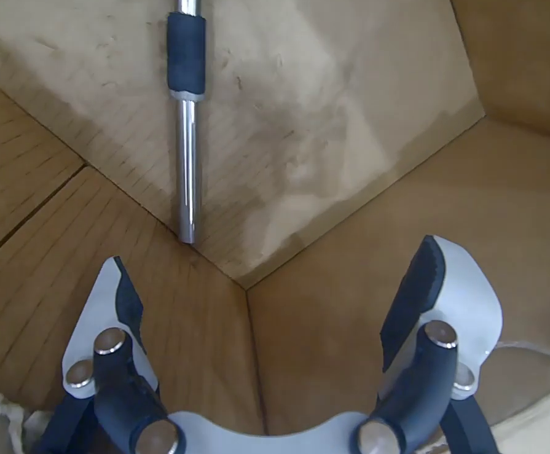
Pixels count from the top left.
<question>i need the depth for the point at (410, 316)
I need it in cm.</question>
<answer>It's 8.5 centimeters away.</answer>
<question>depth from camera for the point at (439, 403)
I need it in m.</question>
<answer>I'd say 0.063 meters.</answer>
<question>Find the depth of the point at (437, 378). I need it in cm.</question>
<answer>It's roughly 6.6 centimeters from the lens.</answer>
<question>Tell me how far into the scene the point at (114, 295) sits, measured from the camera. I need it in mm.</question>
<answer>Estimated at 98 millimeters.</answer>
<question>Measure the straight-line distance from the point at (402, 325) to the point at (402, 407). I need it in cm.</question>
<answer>I get 2.7 centimeters.</answer>
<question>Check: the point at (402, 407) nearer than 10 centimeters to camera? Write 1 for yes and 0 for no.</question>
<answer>1</answer>
